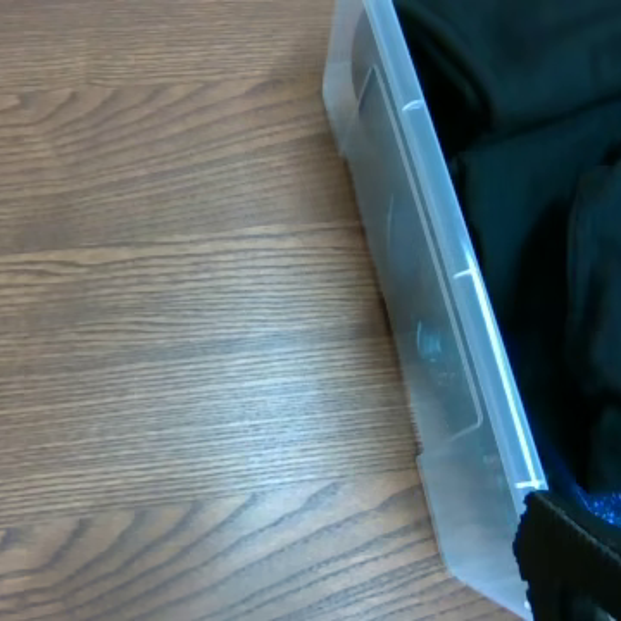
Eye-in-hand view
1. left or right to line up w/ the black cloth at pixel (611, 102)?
Right
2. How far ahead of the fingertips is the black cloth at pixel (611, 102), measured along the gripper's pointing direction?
21 centimetres
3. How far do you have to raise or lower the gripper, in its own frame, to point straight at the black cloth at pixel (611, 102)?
Up 5 centimetres
